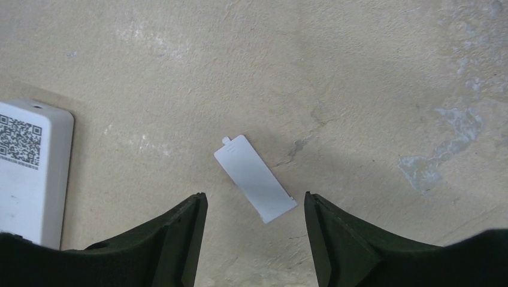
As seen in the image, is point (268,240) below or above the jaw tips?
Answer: below
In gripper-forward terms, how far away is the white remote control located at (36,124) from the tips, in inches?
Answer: 1.2 in
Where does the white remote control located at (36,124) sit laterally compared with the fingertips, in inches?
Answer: left: 5.0 in
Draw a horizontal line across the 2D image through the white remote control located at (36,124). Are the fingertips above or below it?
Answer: below
